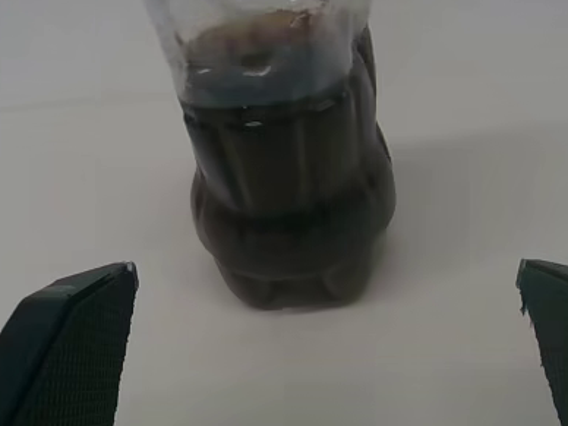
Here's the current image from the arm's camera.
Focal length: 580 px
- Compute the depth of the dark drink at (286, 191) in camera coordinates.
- roughly 14.4 cm
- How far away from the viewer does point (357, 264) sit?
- roughly 16.7 cm
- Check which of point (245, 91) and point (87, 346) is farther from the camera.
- point (245, 91)
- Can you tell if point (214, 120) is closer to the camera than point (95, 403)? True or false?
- false
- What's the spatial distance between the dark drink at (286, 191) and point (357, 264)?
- roughly 3.7 cm
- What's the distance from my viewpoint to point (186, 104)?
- roughly 13.6 cm
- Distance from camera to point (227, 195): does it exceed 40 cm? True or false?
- false
